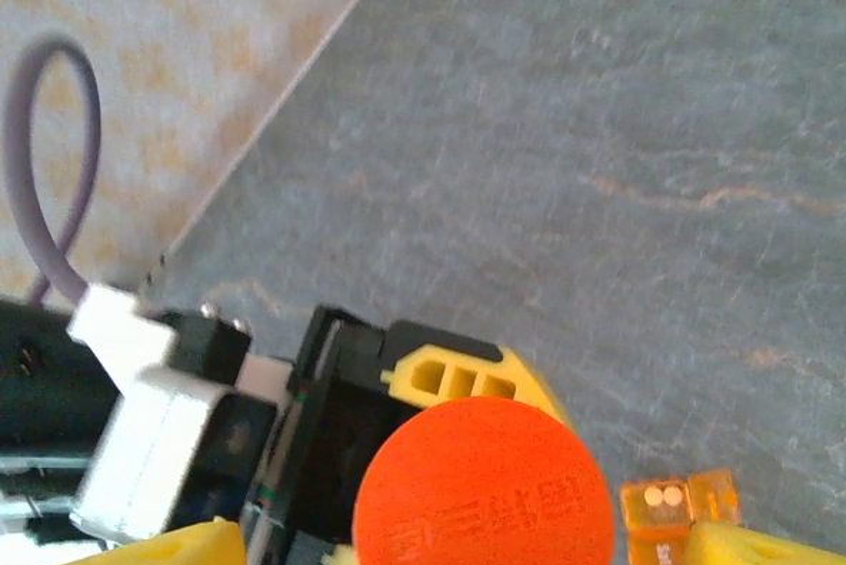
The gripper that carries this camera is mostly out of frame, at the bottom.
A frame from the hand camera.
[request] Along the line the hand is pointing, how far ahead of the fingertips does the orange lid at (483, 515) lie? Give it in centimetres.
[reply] 1.0
